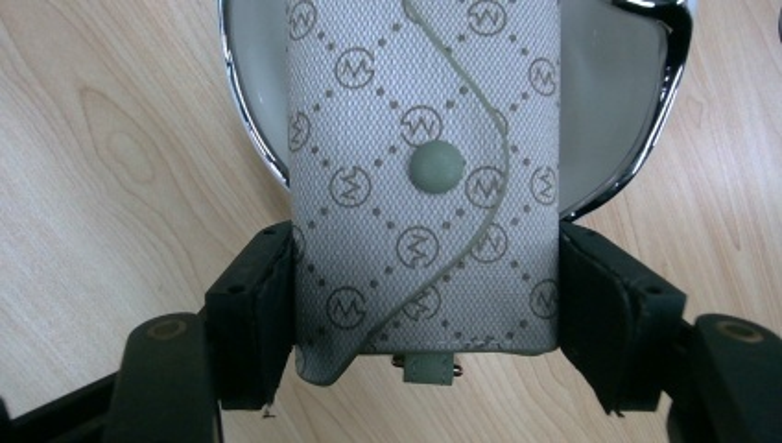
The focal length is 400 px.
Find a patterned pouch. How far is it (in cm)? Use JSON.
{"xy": [425, 174], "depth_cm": 7.8}
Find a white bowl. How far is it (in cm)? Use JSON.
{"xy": [253, 111], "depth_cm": 11.9}
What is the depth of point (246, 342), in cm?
6.6
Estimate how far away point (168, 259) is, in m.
0.182
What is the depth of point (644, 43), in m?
0.107
